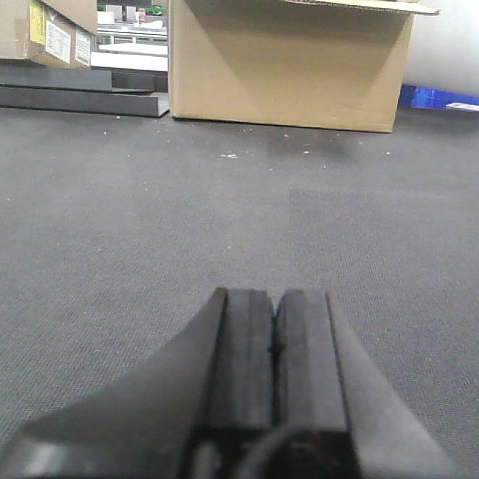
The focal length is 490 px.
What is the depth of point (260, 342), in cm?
9.5
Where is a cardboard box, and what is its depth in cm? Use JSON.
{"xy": [314, 64], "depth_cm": 90.9}
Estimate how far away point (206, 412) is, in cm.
7.1
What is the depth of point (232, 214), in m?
0.53
